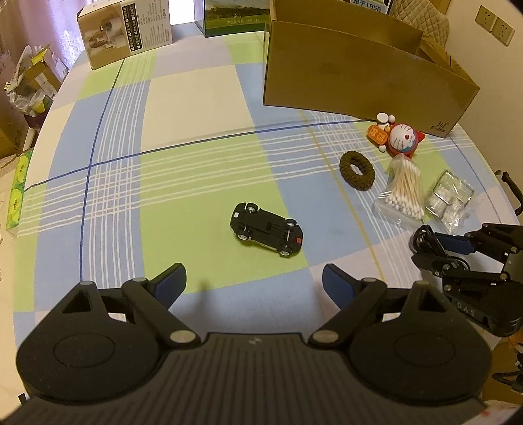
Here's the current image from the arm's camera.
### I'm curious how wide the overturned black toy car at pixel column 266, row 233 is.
1.2 inches

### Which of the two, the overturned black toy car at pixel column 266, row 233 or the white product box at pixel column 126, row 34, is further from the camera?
the white product box

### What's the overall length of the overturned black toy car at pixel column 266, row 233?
2.6 inches

